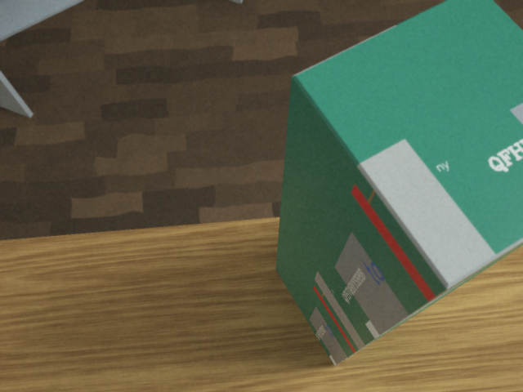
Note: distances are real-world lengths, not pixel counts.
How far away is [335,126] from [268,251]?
213 mm

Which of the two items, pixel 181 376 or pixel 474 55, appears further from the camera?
pixel 181 376

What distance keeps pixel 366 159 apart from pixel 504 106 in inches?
1.64

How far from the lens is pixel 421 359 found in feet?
1.04

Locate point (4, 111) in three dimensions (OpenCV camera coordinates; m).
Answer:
(-0.704, -0.232, 1.423)

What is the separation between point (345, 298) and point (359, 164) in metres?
0.09

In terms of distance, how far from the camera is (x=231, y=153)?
4.498ft

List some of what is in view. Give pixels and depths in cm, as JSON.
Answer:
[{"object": "box", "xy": [402, 171], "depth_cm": 13.3}]

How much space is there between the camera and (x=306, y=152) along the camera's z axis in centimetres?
16.6

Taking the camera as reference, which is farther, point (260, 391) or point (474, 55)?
point (260, 391)

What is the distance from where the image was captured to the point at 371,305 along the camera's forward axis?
0.600 ft

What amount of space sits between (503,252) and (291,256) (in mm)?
153

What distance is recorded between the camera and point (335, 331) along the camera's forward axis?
261mm

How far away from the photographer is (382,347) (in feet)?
1.05

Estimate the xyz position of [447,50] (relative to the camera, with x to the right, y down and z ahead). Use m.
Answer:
(0.053, -0.041, 0.148)

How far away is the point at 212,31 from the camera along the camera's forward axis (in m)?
1.53

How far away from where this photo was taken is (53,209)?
1.31 metres

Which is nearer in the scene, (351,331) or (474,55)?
(474,55)
